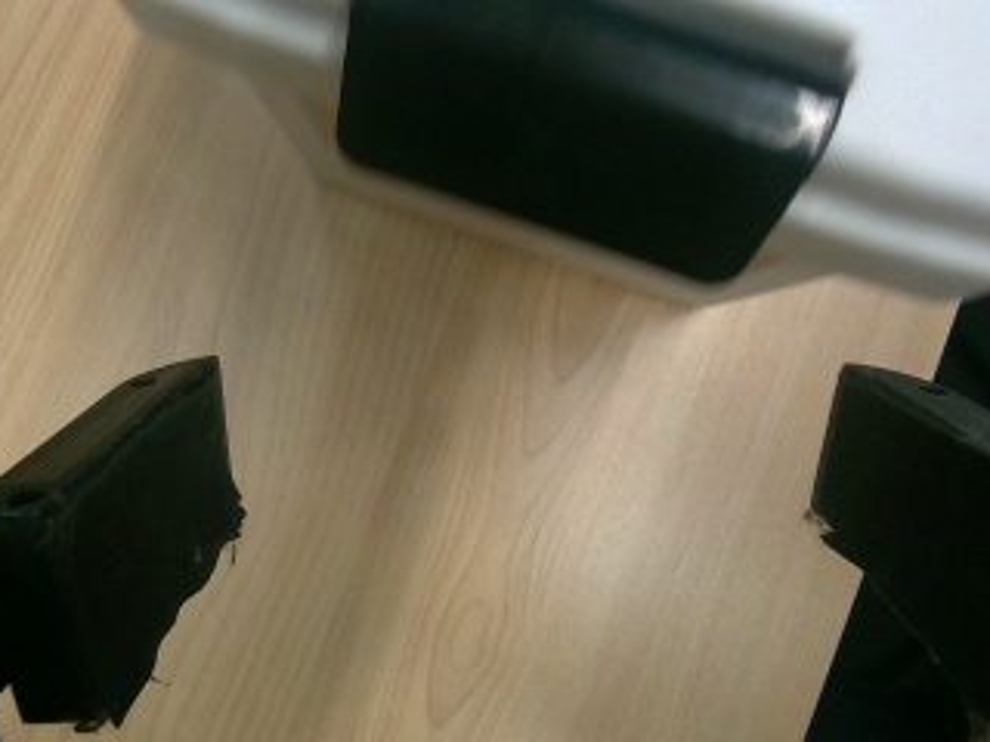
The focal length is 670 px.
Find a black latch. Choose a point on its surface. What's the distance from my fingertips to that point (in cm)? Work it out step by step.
Where the fingertips would meet: pixel (518, 416), depth ≈ 11.4 cm
Black latch: pixel (580, 131), depth ≈ 9.8 cm
Forward = object depth − fingertip depth = 9.8 − 11.4 = -1.6 cm
Right of the fingertips ≈ 0.8 cm
Down from the fingertips ≈ -4.3 cm
Distance = √(forward² + right² + down²) = √((-1.6)² + 0.8² + (-4.3)²) = 4.7 cm
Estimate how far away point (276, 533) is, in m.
0.234
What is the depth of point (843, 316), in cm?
23.9
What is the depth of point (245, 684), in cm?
23.2
